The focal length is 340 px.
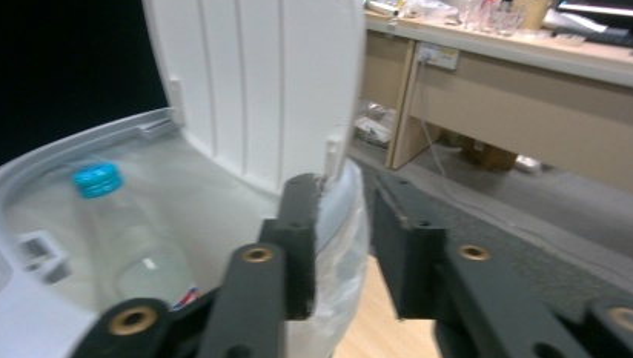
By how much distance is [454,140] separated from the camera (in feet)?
6.596

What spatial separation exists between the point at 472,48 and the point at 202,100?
1.308 metres

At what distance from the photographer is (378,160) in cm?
185.9

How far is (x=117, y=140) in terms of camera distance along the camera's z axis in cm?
24.2

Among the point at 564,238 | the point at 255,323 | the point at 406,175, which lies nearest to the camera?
the point at 255,323

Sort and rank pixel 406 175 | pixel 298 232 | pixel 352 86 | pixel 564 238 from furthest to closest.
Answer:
pixel 406 175 → pixel 564 238 → pixel 352 86 → pixel 298 232

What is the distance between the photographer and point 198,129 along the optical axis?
0.259 metres

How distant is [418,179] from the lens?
173.9 cm

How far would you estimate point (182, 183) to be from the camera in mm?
280

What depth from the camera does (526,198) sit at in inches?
64.77

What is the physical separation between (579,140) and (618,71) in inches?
9.98

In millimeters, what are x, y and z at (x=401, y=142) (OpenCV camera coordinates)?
(434, -188, 1704)

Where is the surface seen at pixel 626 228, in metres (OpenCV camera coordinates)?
(1.395, 0.222, 1.507)

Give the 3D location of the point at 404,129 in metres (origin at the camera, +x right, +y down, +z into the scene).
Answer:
(0.441, -0.246, 1.669)

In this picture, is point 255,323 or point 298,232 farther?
point 298,232

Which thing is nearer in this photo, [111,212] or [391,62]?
[111,212]

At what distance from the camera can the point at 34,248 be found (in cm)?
17.0

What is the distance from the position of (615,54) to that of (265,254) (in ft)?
4.925

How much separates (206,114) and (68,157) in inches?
3.73

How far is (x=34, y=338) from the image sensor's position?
124 mm

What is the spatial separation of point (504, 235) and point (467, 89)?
64.0 centimetres

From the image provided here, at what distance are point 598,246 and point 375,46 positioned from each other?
50.72 inches
